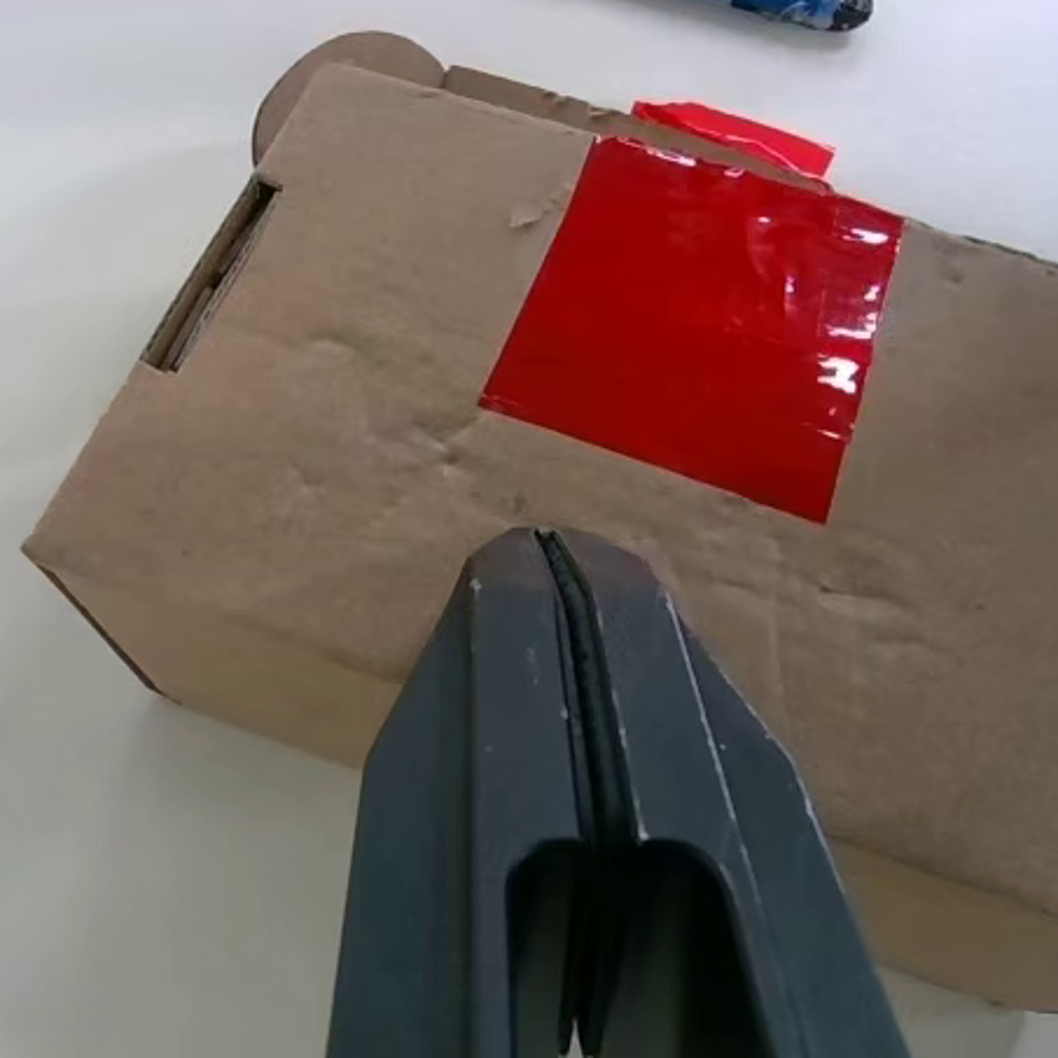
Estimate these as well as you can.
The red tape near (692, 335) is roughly 4 centimetres across.
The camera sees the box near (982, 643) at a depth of 10 centimetres.
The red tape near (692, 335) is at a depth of 11 centimetres.
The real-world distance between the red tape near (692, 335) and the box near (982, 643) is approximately 5 centimetres.
